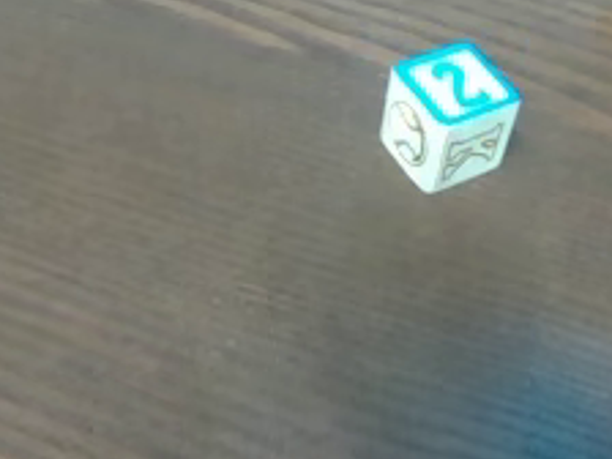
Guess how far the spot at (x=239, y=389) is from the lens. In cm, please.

23.1

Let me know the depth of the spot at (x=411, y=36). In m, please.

0.325

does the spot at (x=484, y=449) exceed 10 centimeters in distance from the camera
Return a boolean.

true

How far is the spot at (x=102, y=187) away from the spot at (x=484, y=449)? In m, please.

0.136

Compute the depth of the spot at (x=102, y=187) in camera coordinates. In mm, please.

271

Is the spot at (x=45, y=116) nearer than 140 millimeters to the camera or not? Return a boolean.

false

